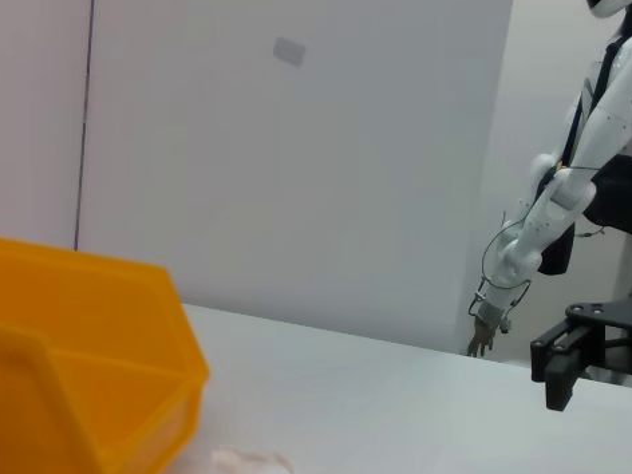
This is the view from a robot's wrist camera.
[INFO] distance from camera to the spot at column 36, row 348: 35.5 centimeters
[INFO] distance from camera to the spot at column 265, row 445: 54.7 centimeters
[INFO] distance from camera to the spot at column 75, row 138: 83.0 centimeters
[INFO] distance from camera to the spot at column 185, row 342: 48.4 centimeters
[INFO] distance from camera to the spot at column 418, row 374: 71.0 centimeters
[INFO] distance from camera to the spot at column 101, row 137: 83.6 centimeters
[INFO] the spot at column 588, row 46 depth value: 225.9 centimeters
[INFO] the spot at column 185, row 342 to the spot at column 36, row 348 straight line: 13.7 centimeters
